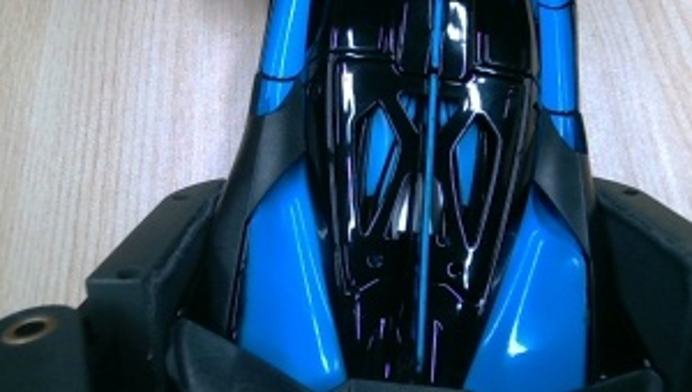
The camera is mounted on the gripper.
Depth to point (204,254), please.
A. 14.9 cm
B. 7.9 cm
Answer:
B
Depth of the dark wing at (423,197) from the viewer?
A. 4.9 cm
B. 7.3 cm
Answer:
B
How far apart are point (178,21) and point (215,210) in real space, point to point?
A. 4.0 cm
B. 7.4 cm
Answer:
B
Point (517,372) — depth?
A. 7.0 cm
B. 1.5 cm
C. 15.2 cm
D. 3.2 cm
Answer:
A
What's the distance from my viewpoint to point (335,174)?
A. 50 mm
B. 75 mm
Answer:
B
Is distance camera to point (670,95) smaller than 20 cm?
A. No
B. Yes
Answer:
B
